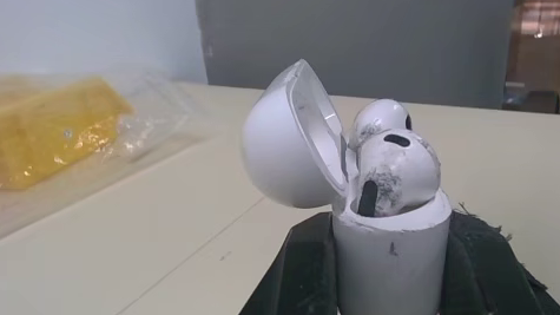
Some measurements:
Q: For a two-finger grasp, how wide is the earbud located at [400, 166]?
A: 1.4cm
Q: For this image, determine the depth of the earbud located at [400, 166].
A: 7.4cm
